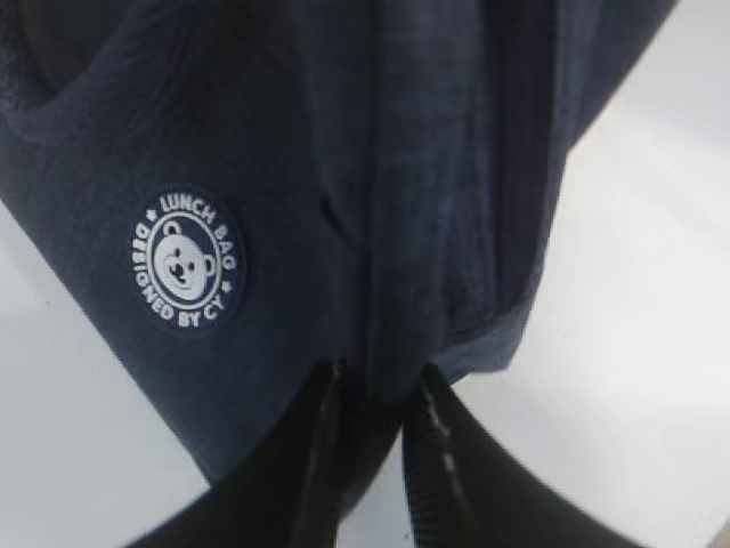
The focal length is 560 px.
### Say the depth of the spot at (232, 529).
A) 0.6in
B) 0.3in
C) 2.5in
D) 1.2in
C

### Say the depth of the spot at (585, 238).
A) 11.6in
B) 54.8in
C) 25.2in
A

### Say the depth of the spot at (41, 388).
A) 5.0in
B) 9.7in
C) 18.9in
B

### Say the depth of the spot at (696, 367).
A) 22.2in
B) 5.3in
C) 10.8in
C

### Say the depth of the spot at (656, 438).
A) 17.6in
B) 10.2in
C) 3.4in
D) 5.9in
B

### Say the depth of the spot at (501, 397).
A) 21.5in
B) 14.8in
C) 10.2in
C

